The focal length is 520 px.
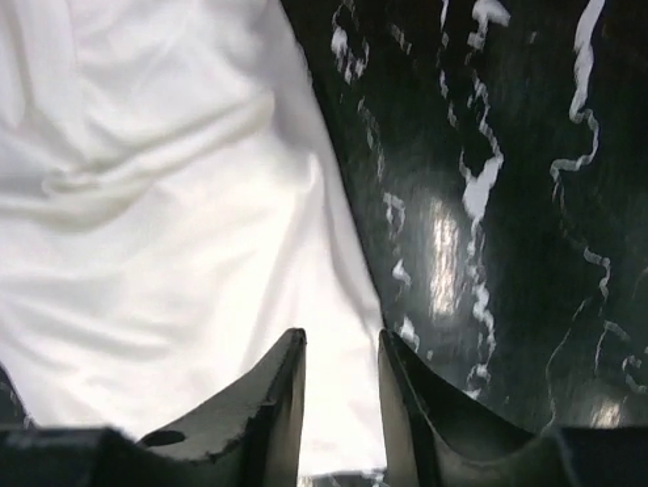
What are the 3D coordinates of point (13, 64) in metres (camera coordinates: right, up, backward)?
(-0.135, 0.077, -0.232)

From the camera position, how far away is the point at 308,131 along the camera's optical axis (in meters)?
0.223

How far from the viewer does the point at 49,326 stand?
29.0 centimetres

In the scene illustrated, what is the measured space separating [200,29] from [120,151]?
0.069m

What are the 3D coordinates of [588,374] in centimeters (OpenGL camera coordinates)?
(13.5, -6.7, -25.1)

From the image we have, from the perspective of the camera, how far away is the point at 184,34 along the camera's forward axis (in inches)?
8.46

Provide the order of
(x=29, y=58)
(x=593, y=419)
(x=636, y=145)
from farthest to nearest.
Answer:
(x=593, y=419) > (x=29, y=58) > (x=636, y=145)

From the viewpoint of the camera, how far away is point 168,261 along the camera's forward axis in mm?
257

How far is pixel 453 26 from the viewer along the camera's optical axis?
0.643 ft

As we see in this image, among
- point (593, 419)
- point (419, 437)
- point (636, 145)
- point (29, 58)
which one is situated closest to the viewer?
point (419, 437)

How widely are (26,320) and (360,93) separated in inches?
8.83

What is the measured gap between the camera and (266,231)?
0.246 metres

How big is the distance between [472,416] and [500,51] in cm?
15.9

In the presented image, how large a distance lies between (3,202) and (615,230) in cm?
28.9

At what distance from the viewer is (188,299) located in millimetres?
258

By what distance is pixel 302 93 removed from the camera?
0.217m

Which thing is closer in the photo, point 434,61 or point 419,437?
point 419,437

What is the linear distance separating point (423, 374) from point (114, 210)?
198 millimetres

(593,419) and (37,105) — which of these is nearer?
(37,105)

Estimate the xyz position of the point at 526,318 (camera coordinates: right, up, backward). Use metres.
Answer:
(0.099, -0.036, -0.244)

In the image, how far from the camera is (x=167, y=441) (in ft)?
0.232

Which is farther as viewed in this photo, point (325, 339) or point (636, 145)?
point (325, 339)
